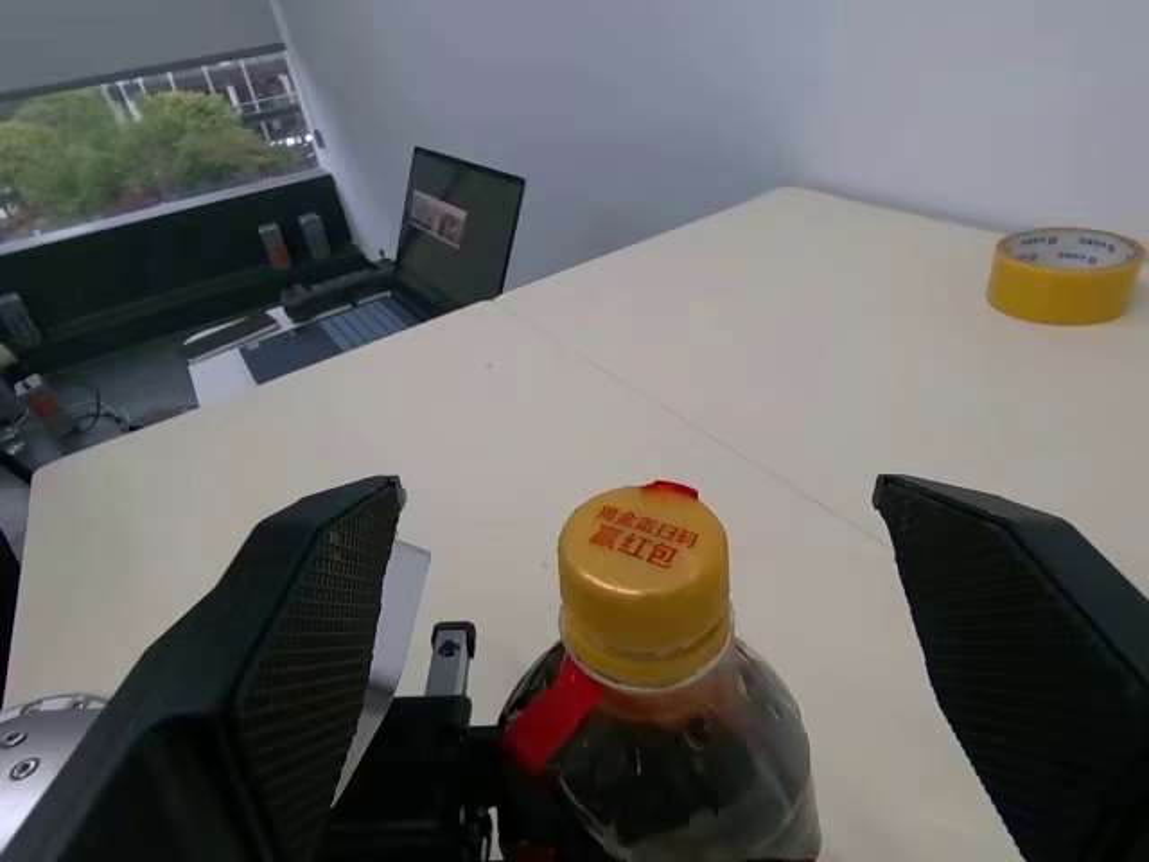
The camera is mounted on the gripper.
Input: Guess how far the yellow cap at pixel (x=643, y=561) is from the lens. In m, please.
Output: 0.105 meters
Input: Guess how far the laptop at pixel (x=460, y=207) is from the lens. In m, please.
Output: 0.942 meters
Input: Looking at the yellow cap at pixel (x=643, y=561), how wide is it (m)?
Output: 0.025 meters
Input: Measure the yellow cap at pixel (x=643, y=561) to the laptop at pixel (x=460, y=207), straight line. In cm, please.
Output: 90.9 centimeters
